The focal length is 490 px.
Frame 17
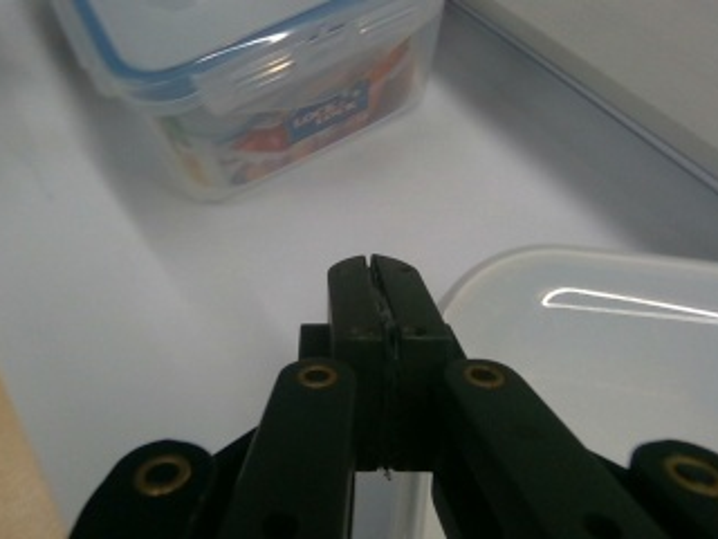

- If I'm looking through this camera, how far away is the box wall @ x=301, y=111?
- ~169 mm.
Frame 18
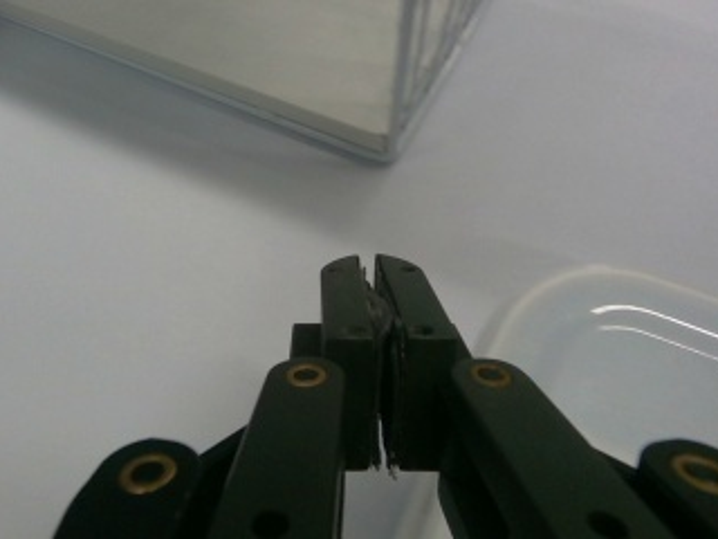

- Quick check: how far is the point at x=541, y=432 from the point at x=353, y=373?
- ~29 mm.
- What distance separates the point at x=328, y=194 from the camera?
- ~197 mm.
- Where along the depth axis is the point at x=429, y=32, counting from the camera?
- ~220 mm.
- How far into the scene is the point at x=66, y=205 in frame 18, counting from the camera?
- ~193 mm.
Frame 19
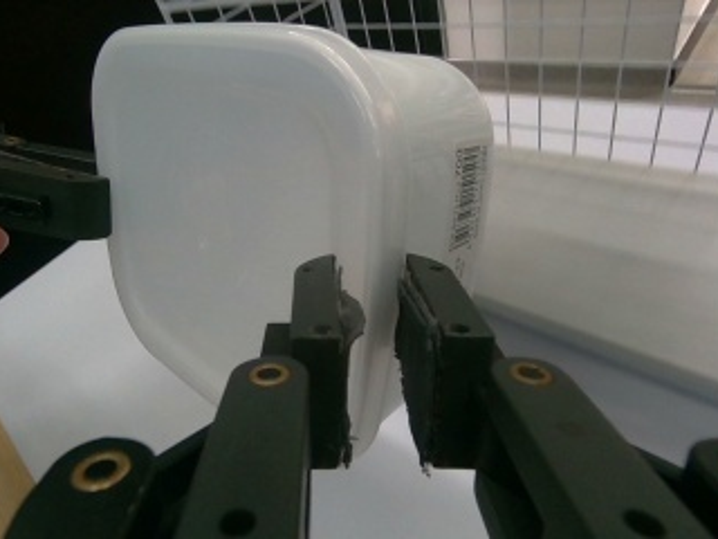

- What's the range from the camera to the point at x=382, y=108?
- ~96 mm.
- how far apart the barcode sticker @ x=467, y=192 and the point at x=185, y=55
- ~91 mm.
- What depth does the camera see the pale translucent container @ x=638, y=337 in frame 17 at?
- ~170 mm.
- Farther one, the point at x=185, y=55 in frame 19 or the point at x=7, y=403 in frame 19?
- The point at x=7, y=403 in frame 19.
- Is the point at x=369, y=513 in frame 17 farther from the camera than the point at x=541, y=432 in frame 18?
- Yes.
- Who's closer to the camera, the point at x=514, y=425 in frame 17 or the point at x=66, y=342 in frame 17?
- The point at x=514, y=425 in frame 17.
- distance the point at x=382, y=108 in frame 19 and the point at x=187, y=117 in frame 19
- ~78 mm.
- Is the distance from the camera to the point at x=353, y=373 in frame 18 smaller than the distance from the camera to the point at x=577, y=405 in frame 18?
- Yes.
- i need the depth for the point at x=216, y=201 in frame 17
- ~193 mm.
